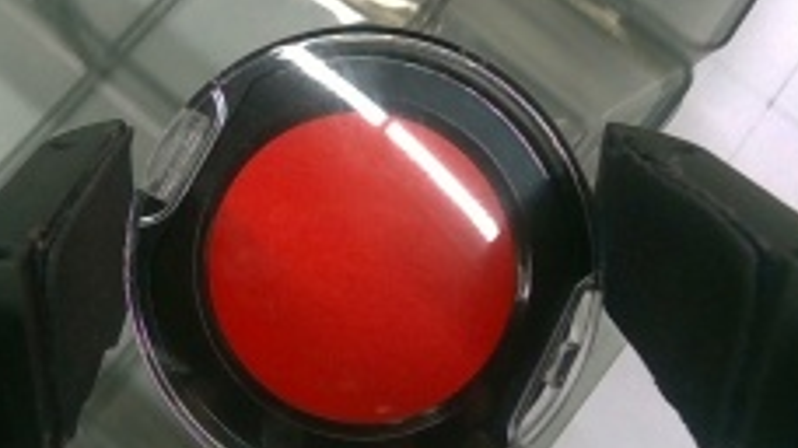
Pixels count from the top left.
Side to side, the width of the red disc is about 4 cm.
